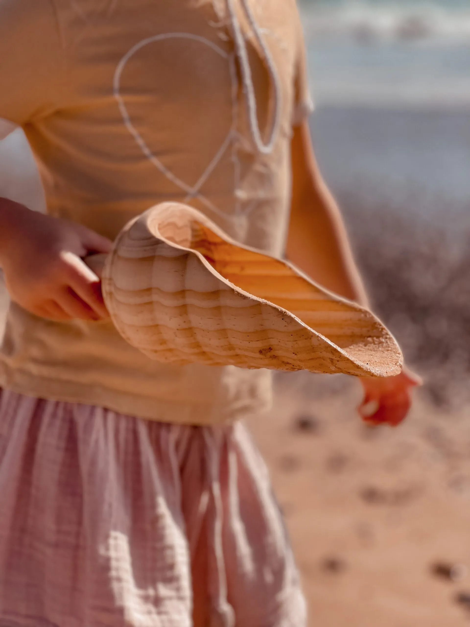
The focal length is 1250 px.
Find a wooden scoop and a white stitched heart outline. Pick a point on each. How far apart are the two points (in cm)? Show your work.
Wooden scoop: at (232, 303), depth ≈ 73.7 cm
White stitched heart outline: at (140, 139), depth ≈ 86.8 cm
Difference across the image ≈ 13.2 cm
Depth difference = 86.8 − 73.7 = 13.1 cm
Straight-line distance = √(difference across the image² + depth difference²) = √(13.2² + 13.1²) = 18.6 cm
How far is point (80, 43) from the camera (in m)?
0.832
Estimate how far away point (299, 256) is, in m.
1.050
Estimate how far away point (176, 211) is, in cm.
81.6
